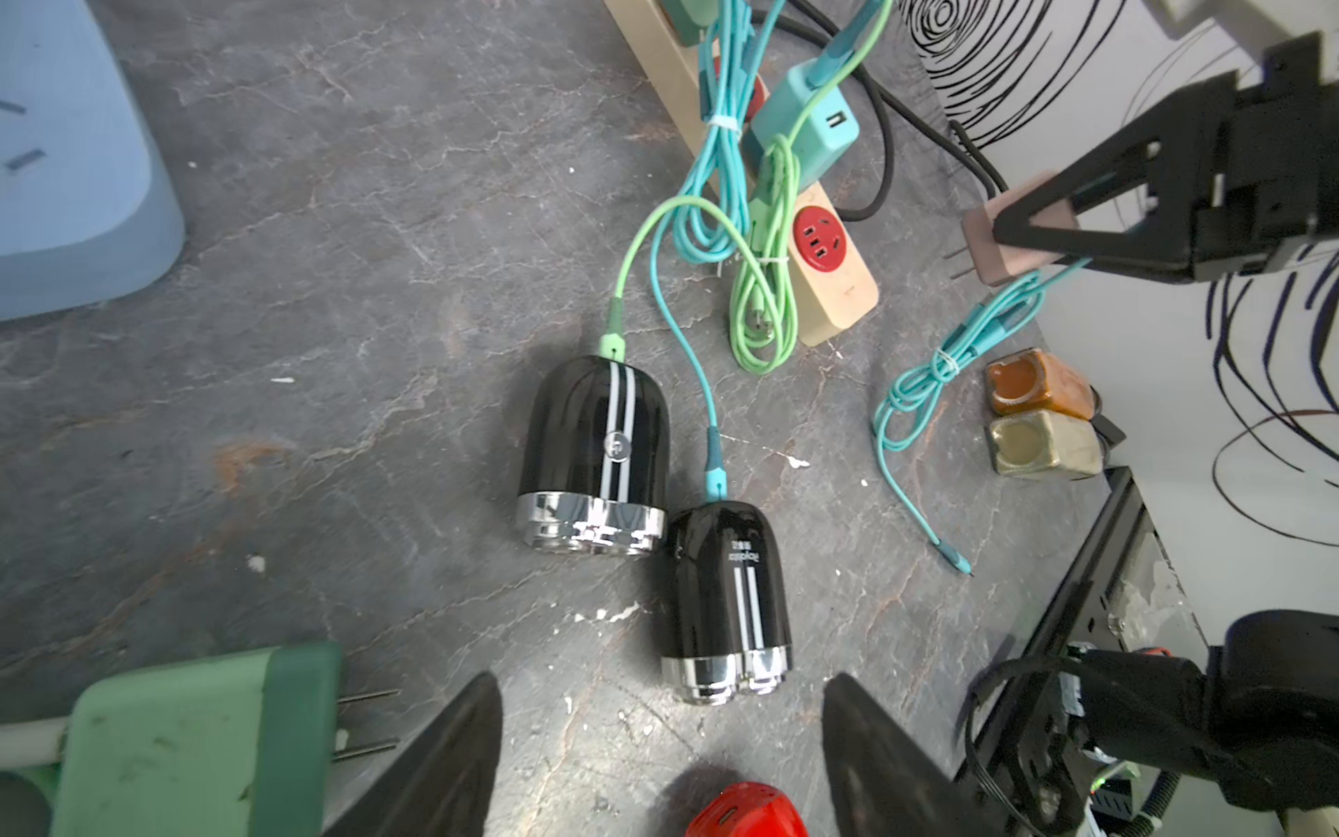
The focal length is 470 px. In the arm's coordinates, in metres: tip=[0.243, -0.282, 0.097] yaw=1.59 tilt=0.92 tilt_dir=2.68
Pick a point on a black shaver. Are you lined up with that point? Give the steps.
Black shaver: pixel (597, 443)
Spot straight below the gripper: (534, 645)
Offset right in the picture ≈ 0.007 m
Offset up in the picture ≈ 0.064 m
Picture right, in the arm's axes = (cos(yaw), sin(yaw)) = (cos(1.59), sin(1.59)) = (-0.019, 1.000)
Picture up, in the arm's axes = (-sin(yaw), cos(yaw)) = (-1.000, -0.019)
Move = offset right × picture right + offset up × picture up = 0.007 × (-0.019, 1.000) + 0.064 × (-1.000, -0.019) = (-0.064, 0.006) m
Target = tip + move = (0.243, -0.282) + (-0.064, 0.006) = (0.179, -0.276) m
Distance to move = √((-0.064)² + 0.006²) = 0.064 m
Lined up (within 0.02 m)? 0.064 ≥ 0.02, so no
